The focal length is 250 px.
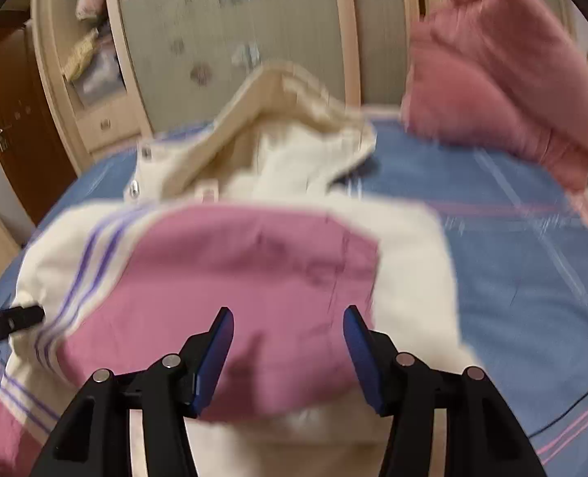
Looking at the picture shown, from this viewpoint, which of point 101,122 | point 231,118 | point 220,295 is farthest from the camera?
point 101,122

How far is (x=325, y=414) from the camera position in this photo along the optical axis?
0.107 meters

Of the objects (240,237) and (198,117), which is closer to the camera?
(240,237)

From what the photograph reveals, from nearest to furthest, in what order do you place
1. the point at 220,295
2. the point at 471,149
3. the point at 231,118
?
the point at 220,295 → the point at 231,118 → the point at 471,149

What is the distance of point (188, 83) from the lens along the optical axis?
2.226 ft

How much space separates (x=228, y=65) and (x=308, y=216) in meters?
0.748

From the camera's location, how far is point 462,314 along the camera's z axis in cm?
18.4

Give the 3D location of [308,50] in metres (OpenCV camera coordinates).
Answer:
(0.046, -0.571, 0.608)

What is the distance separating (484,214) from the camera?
284 mm

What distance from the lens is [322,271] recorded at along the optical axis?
0.502ft

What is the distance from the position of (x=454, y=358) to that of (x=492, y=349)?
89 mm

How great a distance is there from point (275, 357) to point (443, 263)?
0.150 m

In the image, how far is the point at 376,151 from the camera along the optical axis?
1.401 feet

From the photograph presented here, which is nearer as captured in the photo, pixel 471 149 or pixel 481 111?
pixel 481 111

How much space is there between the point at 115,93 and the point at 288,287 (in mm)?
1118

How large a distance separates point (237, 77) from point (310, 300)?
0.789 meters

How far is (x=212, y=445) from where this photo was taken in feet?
0.380

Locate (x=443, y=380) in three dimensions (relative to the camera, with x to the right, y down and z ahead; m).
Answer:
(0.052, 0.048, 0.065)

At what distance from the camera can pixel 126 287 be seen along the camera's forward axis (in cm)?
14.9

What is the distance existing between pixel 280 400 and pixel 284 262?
0.080 m

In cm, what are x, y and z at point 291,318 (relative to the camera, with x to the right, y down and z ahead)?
(-0.1, 4.4, 13.6)

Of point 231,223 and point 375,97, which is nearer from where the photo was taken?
point 231,223

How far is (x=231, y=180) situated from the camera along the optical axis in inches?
12.61
